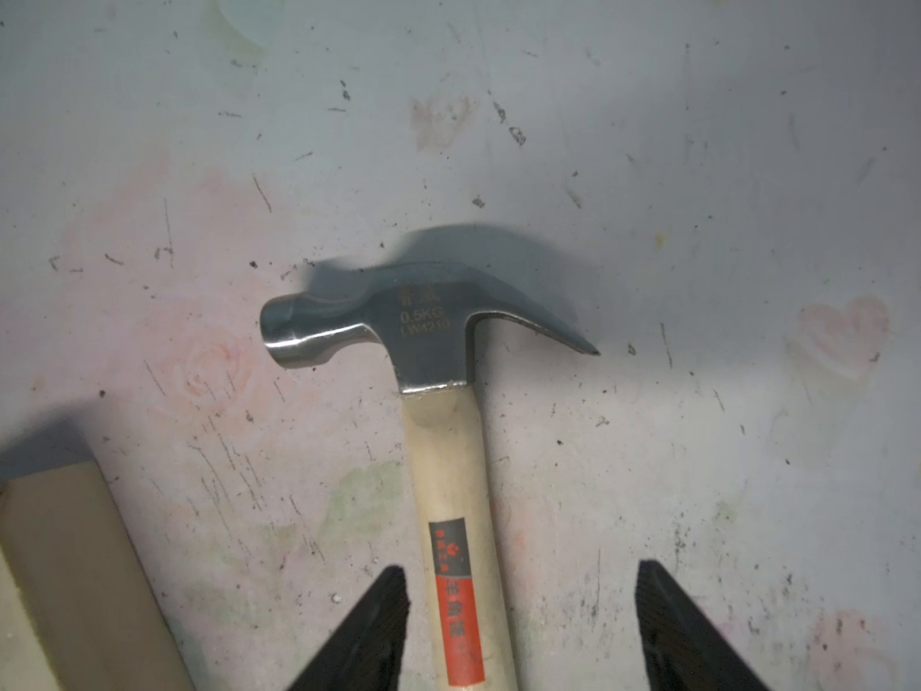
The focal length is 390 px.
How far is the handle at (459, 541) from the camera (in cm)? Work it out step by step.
True size ≈ 2.9 cm
Edge pixels: (422, 546), (493, 538)
Size in pixels = √((493 − 422)² + (546 − 538)²) = 71 px
Depth = focal length × true size ÷ size in pixels = 390 × 2.9 ÷ 71 = 15.9 cm
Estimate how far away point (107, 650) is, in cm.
15.9
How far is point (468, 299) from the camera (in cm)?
15.5
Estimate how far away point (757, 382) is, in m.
0.17
